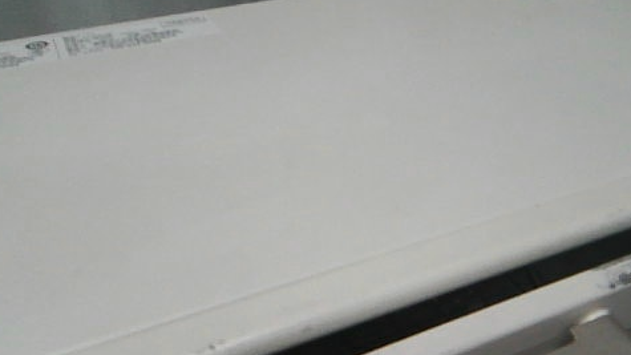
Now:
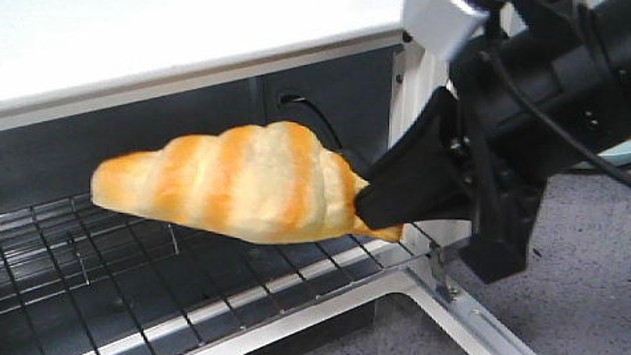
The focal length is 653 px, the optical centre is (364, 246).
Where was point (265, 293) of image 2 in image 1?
out of view
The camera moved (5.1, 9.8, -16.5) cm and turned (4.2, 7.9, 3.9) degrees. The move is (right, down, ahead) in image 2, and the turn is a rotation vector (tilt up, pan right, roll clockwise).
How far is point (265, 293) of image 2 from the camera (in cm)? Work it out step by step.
In image 1: out of view, so can't triangulate
Estimated depth ≈ 41.7 cm
